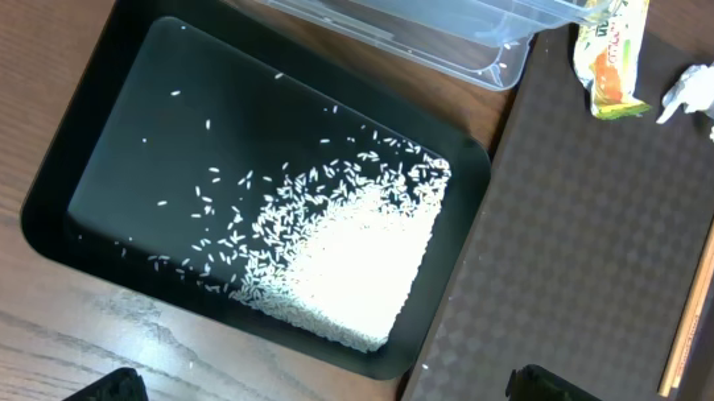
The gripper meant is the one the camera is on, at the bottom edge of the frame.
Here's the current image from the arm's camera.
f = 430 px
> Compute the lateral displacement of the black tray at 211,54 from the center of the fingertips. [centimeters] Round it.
8 left
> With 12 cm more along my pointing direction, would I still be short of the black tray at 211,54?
yep
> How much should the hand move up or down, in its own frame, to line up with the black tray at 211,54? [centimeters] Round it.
6 up
